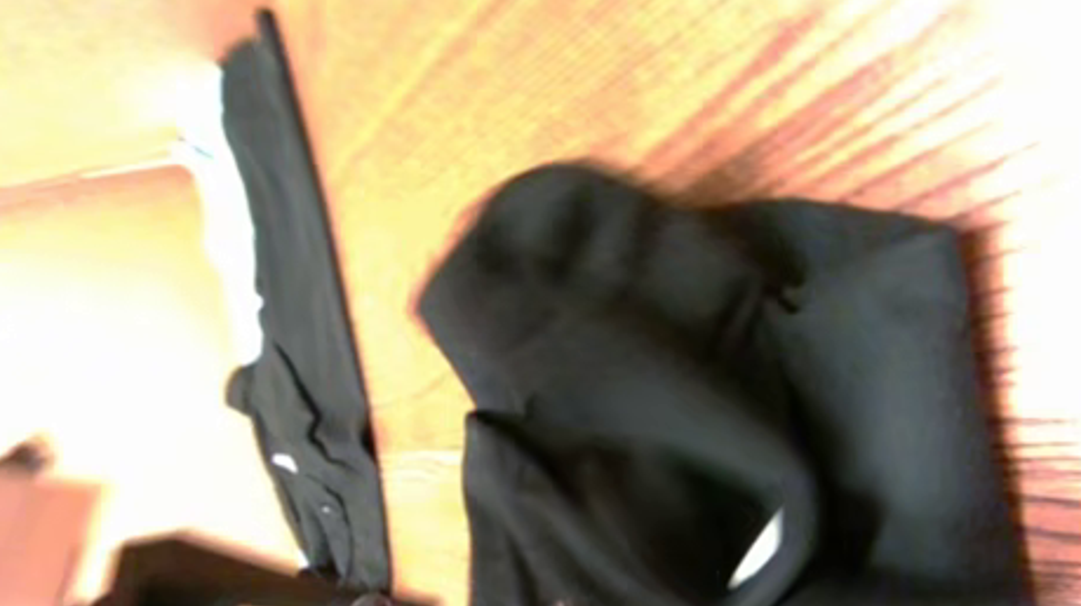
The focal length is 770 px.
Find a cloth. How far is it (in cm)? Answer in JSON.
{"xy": [708, 358], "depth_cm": 23.4}
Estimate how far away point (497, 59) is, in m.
0.372
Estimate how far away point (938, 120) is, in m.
0.209
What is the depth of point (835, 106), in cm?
23.3
